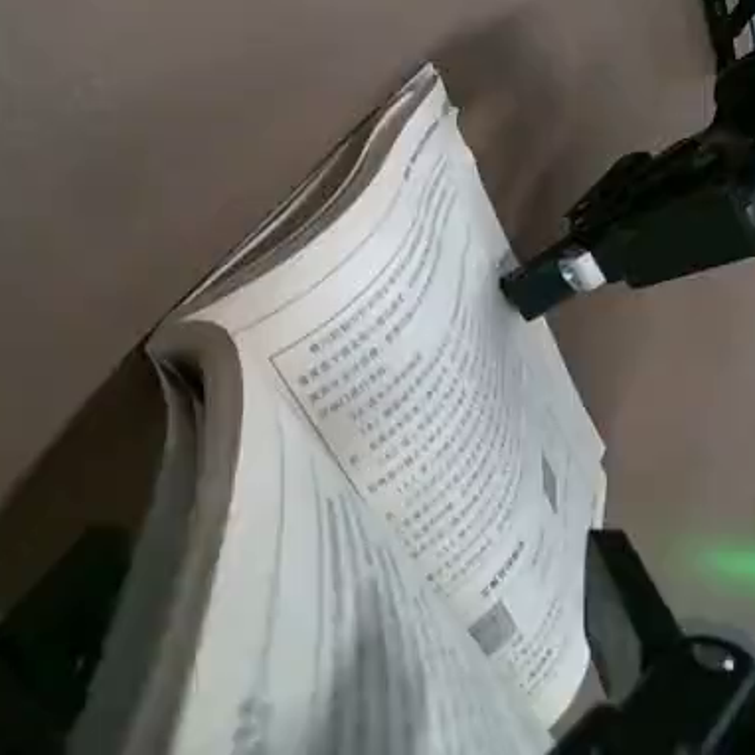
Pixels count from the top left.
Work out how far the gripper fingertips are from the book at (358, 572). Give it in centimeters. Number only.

3.3

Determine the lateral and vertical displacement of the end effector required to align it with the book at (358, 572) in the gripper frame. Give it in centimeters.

left 0.3 and down 2.0

